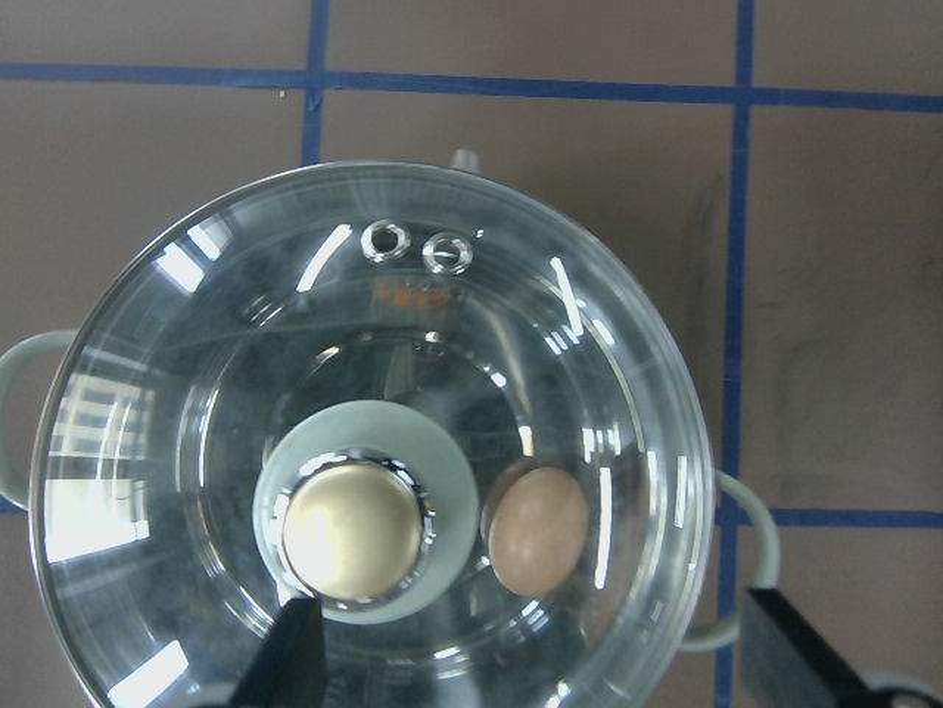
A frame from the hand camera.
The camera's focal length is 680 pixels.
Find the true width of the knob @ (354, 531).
~3.7 cm.
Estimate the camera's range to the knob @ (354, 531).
~18.2 cm.
